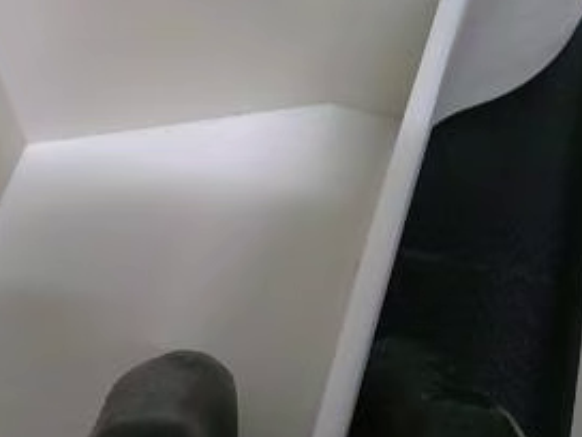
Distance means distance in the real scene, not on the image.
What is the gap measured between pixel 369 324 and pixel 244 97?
0.205 feet

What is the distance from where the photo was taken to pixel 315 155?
133 mm

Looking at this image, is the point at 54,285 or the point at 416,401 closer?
the point at 416,401

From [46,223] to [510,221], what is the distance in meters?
0.068

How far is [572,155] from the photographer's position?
0.444ft

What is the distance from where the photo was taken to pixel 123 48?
12.9cm

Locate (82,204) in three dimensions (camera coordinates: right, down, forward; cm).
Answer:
(-3.2, -0.2, 13.4)

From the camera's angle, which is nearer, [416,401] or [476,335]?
[416,401]

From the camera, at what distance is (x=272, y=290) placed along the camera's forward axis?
0.123m

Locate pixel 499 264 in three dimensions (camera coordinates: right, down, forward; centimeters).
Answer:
(2.9, 0.7, 12.6)

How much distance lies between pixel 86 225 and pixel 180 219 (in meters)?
0.014

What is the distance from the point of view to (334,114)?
0.446 ft

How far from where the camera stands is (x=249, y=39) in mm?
128

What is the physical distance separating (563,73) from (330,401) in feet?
0.276

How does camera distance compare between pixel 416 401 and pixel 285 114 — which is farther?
pixel 285 114

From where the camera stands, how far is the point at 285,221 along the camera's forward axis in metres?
0.129

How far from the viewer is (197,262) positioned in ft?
0.417

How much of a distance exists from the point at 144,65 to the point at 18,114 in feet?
0.074

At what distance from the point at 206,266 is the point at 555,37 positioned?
0.197ft

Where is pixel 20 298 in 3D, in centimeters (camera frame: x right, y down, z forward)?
(-4.0, 1.2, 12.5)

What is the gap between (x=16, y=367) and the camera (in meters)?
0.119
